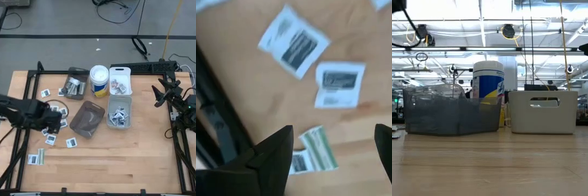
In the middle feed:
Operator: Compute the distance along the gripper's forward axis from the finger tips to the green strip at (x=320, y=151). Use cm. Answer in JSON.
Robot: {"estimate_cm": 11.3}
